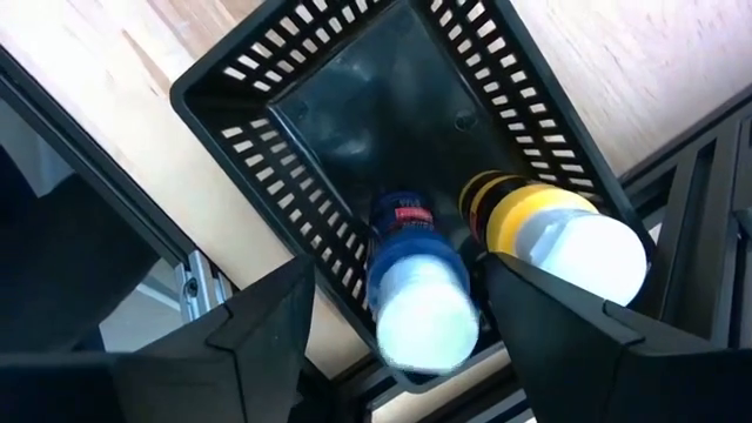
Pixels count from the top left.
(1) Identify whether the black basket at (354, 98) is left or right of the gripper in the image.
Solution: The answer is left.
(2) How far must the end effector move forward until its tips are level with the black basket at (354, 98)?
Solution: 9.5 cm ahead.
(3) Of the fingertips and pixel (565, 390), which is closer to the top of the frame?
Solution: The fingertips are nearer the top of the frame than pixel (565, 390).
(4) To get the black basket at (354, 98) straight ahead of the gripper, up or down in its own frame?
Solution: It's up in the gripper's frame.
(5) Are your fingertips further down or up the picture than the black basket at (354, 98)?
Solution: The fingertips are further down in the picture.
